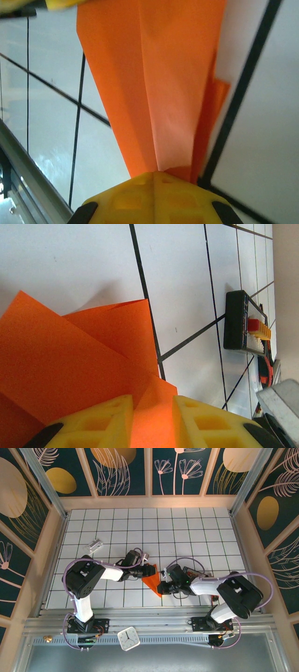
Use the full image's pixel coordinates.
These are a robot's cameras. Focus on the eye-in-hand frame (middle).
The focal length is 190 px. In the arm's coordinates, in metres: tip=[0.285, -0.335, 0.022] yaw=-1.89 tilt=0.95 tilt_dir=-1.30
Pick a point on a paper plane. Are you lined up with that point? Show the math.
Paper plane: pixel (70, 359)
Going straight down, the gripper lands at: (144, 402)
Error right in the image ≈ -0.037 m
Error up in the image ≈ 0.025 m
Image right, in the arm's axes = (cos(yaw), sin(yaw)) = (cos(-1.89), sin(-1.89)) = (-0.314, -0.949)
Image up, in the arm's axes = (-sin(yaw), cos(yaw)) = (0.949, -0.314)
Move = error right × image right + error up × image up = -0.037 × (-0.314, -0.949) + 0.025 × (0.949, -0.314) = (0.035, 0.027) m
New position = tip + move = (0.285, -0.335) + (0.035, 0.027) = (0.320, -0.308) m
Length of the move = √(0.035² + 0.027²) = 0.044 m
Lined up (within 0.02 m)? 0.044 ≥ 0.02, so no
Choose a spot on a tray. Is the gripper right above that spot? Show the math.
Tray: pixel (245, 323)
Going straight down, the gripper lands at: (144, 402)
Error right in the image ≈ 0.159 m
Error up in the image ≈ 0.051 m
Image right, in the arm's axes = (cos(yaw), sin(yaw)) = (cos(-1.89), sin(-1.89)) = (-0.314, -0.949)
Image up, in the arm's axes = (-sin(yaw), cos(yaw)) = (0.949, -0.314)
Move = error right × image right + error up × image up = 0.159 × (-0.314, -0.949) + 0.051 × (0.949, -0.314) = (-0.002, -0.167) m
New position = tip + move = (0.285, -0.335) + (-0.002, -0.167) = (0.283, -0.502) m
Length of the move = √((-0.002)² + (-0.167)²) = 0.167 m
Lined up (within 0.02 m)? 0.167 ≥ 0.02, so no
